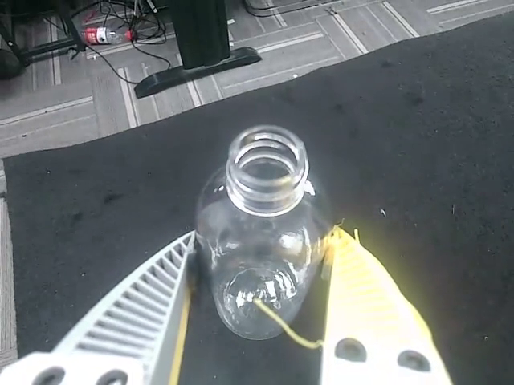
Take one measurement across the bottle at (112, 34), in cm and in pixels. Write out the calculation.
Real size ≈ 22.8 cm
Edges: (83, 36), (132, 34)
Size in pixels = √((132 − 83)² + (36 − 34)²) = 49 px
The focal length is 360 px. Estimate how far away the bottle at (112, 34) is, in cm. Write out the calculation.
Depth = focal length × real size ÷ size in pixels = 360 × 22.8 ÷ 49 = 167.5 cm
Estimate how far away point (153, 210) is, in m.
0.28
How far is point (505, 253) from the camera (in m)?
0.24
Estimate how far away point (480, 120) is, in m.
0.30
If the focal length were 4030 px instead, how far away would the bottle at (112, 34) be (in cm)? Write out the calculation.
Depth = focal length × real size ÷ size in pixels = 4030 × 22.8 ÷ 49 = 1875.2 cm
